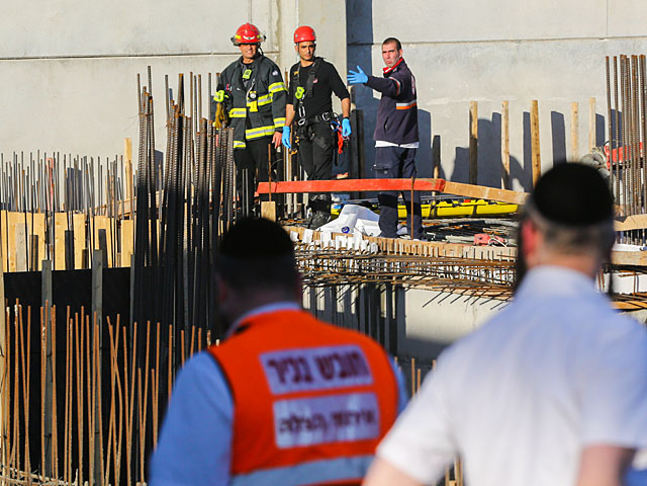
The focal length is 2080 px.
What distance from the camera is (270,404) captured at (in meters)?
3.84

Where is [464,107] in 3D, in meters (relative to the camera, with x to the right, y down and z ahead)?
(1.82, -1.74, 26.87)

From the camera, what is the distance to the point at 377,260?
14.6 meters

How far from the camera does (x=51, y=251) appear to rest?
1994 cm

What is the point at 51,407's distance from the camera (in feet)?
37.1

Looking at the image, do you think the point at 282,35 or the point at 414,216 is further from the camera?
the point at 282,35

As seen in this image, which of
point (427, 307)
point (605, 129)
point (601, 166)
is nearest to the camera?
point (427, 307)

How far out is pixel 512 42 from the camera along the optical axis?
1050 inches

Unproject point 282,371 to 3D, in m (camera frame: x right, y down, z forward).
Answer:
(-0.08, 0.24, 3.91)

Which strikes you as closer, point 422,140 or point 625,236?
point 625,236

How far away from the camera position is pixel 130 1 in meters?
27.4

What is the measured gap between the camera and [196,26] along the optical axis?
2712 cm

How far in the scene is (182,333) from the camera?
404 inches

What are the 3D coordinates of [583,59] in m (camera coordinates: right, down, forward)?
(3.33, -2.35, 26.62)

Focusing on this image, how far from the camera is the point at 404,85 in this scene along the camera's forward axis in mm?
18031

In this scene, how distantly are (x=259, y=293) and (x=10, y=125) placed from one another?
24018 mm

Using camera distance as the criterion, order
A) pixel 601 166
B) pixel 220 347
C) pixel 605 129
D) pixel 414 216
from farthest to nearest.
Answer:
pixel 605 129 → pixel 601 166 → pixel 414 216 → pixel 220 347

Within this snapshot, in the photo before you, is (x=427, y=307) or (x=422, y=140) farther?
(x=422, y=140)

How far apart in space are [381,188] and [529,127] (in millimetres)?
10442

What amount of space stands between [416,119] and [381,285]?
12.6ft

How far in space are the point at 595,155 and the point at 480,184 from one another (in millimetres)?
5282

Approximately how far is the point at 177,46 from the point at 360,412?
23483 mm

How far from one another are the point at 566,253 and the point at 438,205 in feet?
68.9
